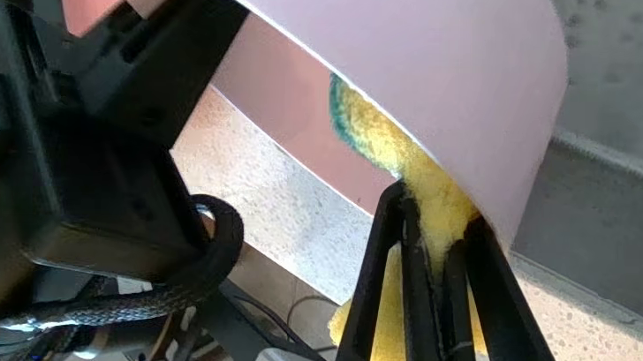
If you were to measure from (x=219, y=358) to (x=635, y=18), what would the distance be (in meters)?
0.481

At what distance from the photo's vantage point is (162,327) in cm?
60.1

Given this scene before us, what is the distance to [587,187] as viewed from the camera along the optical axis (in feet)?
1.412

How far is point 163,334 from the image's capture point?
23.60 inches

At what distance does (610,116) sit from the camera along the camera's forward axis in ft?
1.514

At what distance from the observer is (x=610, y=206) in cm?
40.3

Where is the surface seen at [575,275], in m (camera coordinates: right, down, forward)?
(0.148, 0.055, 0.319)

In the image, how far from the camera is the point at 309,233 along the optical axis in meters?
0.432

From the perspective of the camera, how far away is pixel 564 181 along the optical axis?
440 millimetres

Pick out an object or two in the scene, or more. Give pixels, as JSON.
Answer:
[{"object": "sponge", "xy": [382, 138]}, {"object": "bowl", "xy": [406, 11]}]

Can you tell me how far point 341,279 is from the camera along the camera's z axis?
41.7 cm

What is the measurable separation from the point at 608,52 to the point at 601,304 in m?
0.249

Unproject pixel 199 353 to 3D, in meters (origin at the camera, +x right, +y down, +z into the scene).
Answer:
(-0.125, 0.178, 0.589)

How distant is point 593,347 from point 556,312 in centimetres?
2.6
